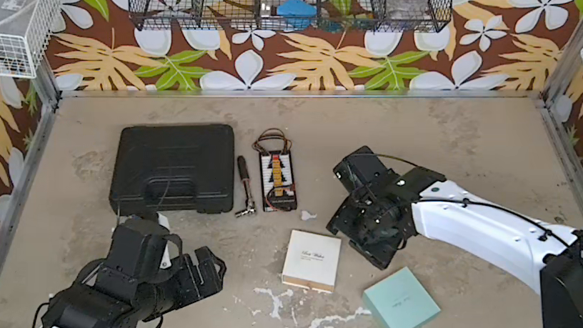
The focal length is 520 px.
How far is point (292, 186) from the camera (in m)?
1.055
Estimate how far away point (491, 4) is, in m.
1.077
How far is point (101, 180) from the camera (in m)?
1.079
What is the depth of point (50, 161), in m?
1.128
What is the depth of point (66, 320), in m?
0.545
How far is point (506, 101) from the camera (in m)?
1.241
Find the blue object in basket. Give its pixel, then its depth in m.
(297, 11), 0.966 m
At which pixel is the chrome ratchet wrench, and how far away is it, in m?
(243, 173), 1.079 m
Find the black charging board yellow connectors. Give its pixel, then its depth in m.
(278, 193), 1.040 m
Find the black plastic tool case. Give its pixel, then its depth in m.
(164, 167), 1.033 m
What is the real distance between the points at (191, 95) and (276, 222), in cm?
42.6
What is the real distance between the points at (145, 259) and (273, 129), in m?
0.570
